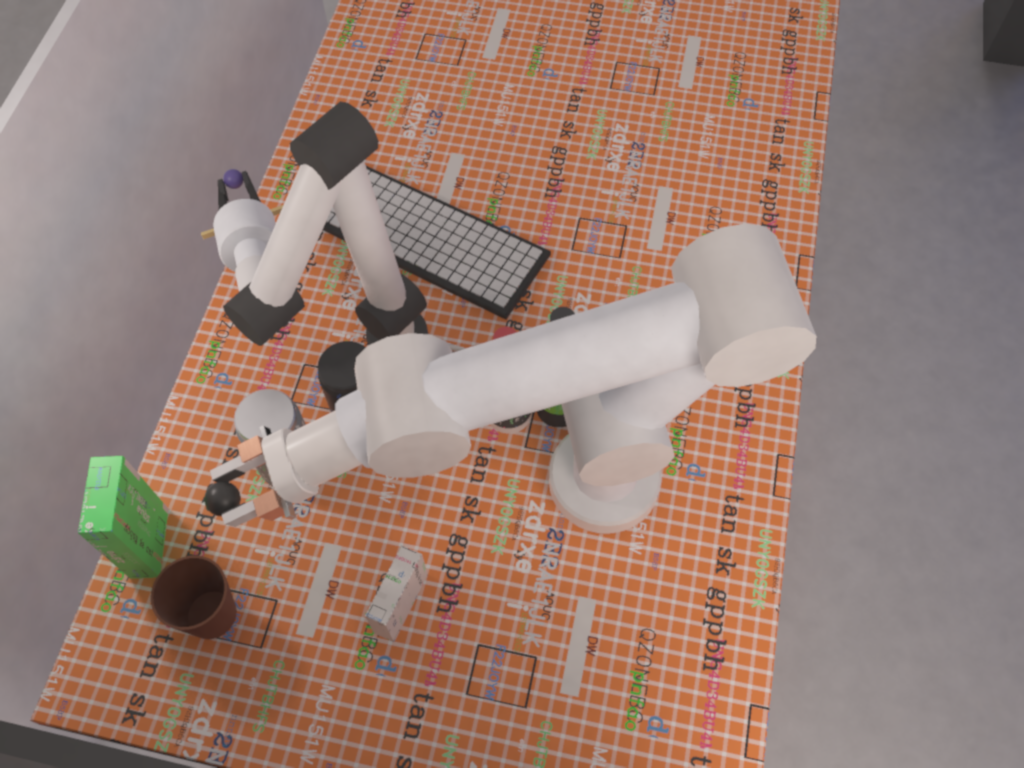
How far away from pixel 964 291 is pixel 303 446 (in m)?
1.889

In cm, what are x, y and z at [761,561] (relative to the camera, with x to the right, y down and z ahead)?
(31.2, 22.2, 127.1)

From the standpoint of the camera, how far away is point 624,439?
109.0 centimetres

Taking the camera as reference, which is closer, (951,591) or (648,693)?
(648,693)

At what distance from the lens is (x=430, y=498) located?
1.319 metres

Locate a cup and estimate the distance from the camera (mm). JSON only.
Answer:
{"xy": [194, 597], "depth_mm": 1252}

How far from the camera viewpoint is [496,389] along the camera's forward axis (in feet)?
3.373

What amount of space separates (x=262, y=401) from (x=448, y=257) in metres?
0.385

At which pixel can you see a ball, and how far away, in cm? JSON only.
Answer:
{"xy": [221, 497], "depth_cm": 112.2}

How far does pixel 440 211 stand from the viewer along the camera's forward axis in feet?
4.983

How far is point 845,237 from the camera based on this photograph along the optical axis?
2506 millimetres

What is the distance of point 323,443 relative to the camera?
108.4 centimetres

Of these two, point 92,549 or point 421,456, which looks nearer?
point 421,456

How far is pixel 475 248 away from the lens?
1486 millimetres

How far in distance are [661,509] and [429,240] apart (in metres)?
0.522

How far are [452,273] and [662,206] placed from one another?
0.339 metres

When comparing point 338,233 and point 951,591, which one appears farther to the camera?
point 951,591

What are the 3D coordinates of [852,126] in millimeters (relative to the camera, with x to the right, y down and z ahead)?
(897, -678, 2675)

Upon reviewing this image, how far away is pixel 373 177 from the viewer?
1552 millimetres
